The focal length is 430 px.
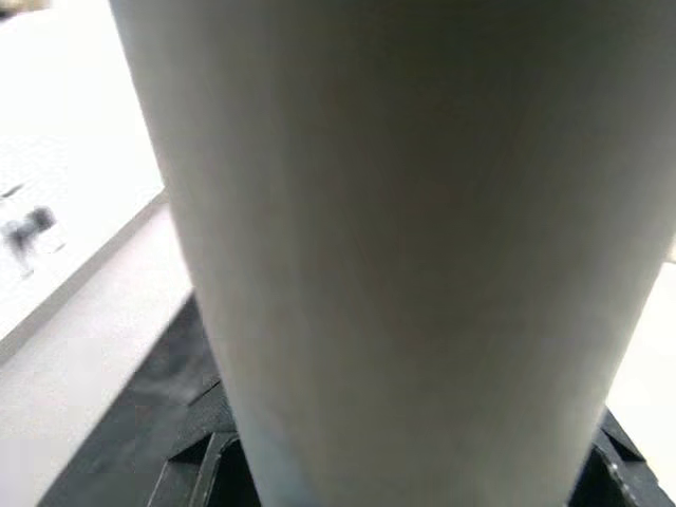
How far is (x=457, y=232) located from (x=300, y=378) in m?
0.023

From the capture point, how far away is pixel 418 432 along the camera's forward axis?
47 mm

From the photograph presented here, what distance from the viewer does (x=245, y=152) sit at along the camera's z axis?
3.9cm

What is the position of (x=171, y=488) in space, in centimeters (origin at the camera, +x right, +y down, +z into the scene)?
(-2.7, 3.8, 6.8)

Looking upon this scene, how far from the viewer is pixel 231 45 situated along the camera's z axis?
37 mm

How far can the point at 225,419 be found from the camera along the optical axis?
0.066 metres

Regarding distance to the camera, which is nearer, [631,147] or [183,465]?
[631,147]

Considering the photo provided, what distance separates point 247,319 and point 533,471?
4.2cm

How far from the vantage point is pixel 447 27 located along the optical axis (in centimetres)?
3.4

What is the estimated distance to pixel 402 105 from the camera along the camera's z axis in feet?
0.119

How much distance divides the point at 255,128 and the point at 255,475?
4.9cm

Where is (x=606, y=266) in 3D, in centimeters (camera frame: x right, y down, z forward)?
(2.6, 0.2, 4.2)

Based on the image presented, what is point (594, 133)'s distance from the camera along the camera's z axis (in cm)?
3.7

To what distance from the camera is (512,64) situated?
35mm

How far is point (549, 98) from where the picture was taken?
0.036 m

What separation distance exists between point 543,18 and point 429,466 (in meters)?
0.047

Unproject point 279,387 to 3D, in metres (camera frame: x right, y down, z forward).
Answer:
(-0.007, 0.015, 0.048)

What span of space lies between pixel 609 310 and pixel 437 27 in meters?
0.033

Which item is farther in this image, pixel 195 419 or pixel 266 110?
pixel 195 419

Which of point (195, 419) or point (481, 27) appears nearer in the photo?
point (481, 27)
